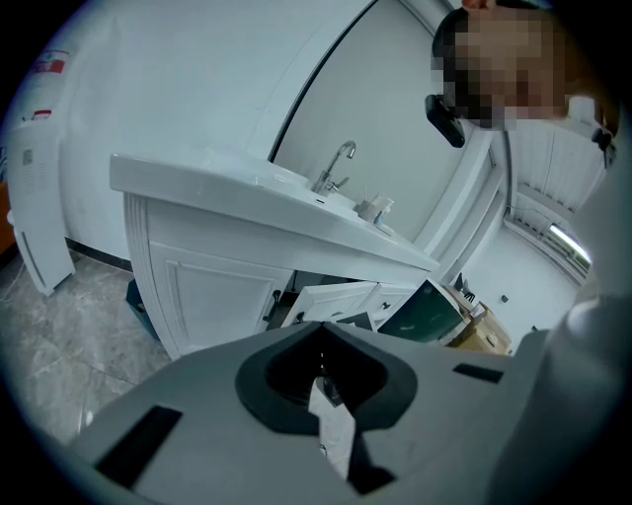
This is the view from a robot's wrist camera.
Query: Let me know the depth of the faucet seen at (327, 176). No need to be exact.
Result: about 62 centimetres
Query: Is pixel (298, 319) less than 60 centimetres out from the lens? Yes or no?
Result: yes
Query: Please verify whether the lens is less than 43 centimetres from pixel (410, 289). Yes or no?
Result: no
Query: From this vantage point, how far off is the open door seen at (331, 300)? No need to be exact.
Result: about 37 centimetres
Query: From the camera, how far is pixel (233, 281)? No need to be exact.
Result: about 28 centimetres
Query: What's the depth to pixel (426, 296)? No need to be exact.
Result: about 77 centimetres
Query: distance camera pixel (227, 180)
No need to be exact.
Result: about 15 centimetres
